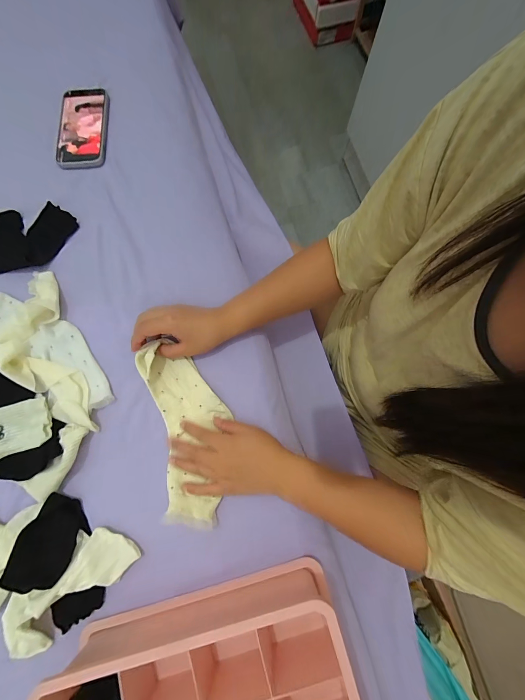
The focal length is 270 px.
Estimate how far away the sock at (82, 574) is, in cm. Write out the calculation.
Opposite edges: (9, 656), (128, 538)
Physical size ~ 19.3 cm
Size in pixels = sqrt((128 - 9)**2 + (656 - 538)**2) = 168 px
Depth = focal length * physical size / size in pixels = 270 * 19.3 / 168 = 31.0 cm
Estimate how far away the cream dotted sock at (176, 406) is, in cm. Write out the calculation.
Opposite edges: (161, 340), (198, 528)
Physical size ~ 25.3 cm
Size in pixels = sqrt((198 - 161)**2 + (528 - 340)**2) = 192 px
Depth = focal length * physical size / size in pixels = 270 * 25.3 / 192 = 35.6 cm
